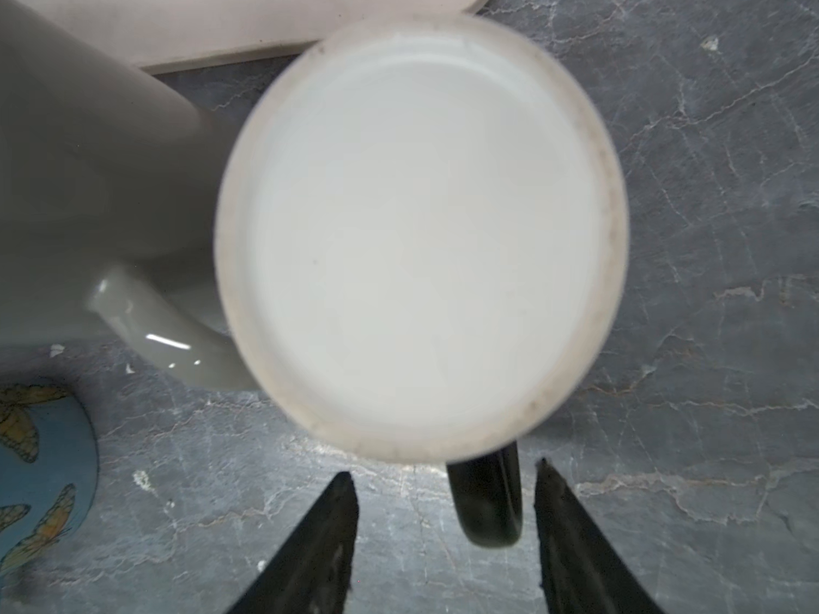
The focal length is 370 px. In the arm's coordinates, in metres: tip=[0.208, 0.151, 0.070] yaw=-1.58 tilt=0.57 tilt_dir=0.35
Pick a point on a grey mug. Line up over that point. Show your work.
Grey mug: at (48, 195)
Going straight down, the gripper lands at: (444, 490)
Error right in the picture ≈ -0.069 m
Error up in the picture ≈ 0.064 m
Picture right, in the arm's axes = (cos(yaw), sin(yaw)) = (cos(-1.58), sin(-1.58)) = (-0.009, -1.000)
Picture up, in the arm's axes = (-sin(yaw), cos(yaw)) = (1.000, -0.009)
Move = error right · picture right + error up · picture up = -0.069 · (-0.009, -1.000) + 0.064 · (1.000, -0.009) = (0.065, 0.068) m
Goal = tip + move = (0.208, 0.151) + (0.065, 0.068) = (0.273, 0.219) m
Length of the move = √(0.065² + 0.068²) = 0.094 m
Lined up before the move (within 0.02 m)? 0.094 ≥ 0.02, so no
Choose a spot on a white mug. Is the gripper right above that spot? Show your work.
White mug: at (420, 235)
Going straight down, the gripper lands at: (444, 490)
Error right in the picture ≈ 0.004 m
Error up in the picture ≈ 0.056 m
Picture right, in the arm's axes = (cos(yaw), sin(yaw)) = (cos(-1.58), sin(-1.58)) = (-0.009, -1.000)
Picture up, in the arm's axes = (-sin(yaw), cos(yaw)) = (1.000, -0.009)
Move = error right · picture right + error up · picture up = 0.004 · (-0.009, -1.000) + 0.056 · (1.000, -0.009) = (0.056, -0.005) m
Goal = tip + move = (0.208, 0.151) + (0.056, -0.005) = (0.264, 0.146) m
Length of the move = √(0.056² + (-0.005)²) = 0.056 m
Lined up (within 0.02 m)? 0.056 ≥ 0.02, so no
